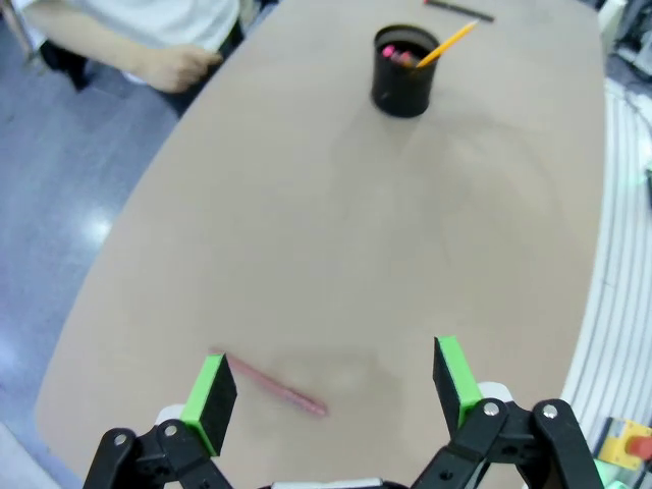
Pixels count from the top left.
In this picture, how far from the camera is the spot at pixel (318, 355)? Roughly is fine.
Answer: 15 inches
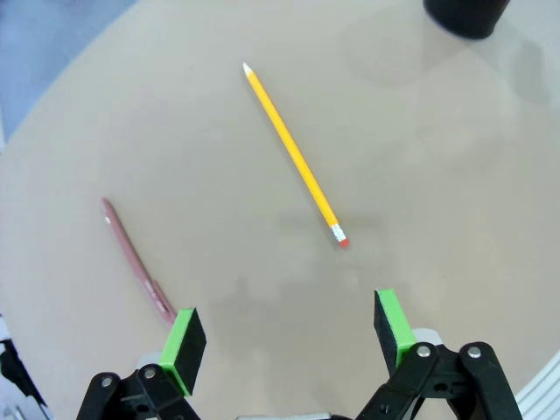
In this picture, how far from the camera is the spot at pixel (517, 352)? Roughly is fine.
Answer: 8 inches
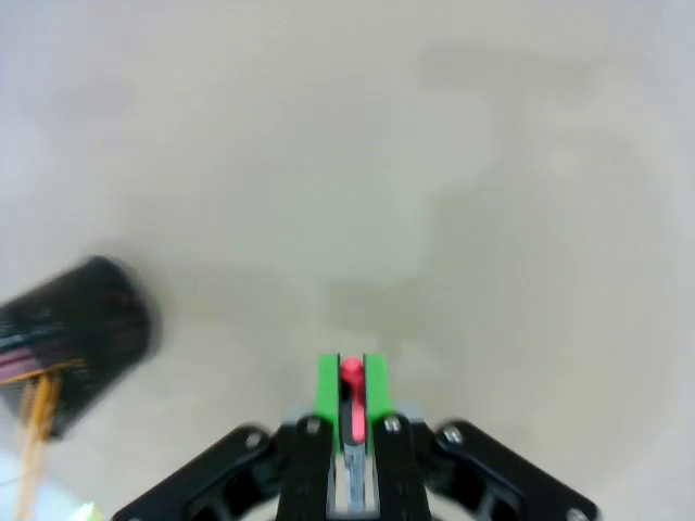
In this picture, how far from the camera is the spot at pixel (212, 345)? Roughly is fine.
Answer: 9 inches
